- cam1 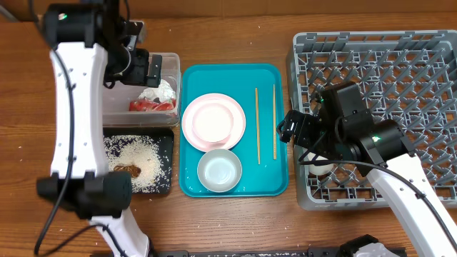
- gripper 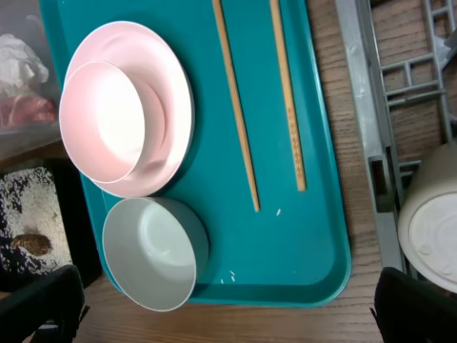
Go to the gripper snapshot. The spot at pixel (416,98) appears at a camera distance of 8 inches.
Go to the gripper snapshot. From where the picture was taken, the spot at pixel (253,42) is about 11 inches away.
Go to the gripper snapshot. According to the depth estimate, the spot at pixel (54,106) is 15 inches from the camera.
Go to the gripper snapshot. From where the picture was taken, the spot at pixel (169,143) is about 12 inches away.
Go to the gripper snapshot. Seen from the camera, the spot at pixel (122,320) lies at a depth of 16 inches.
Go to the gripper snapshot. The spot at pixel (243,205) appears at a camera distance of 12 inches.
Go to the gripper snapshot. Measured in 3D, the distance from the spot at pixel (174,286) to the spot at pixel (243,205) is 5 inches.
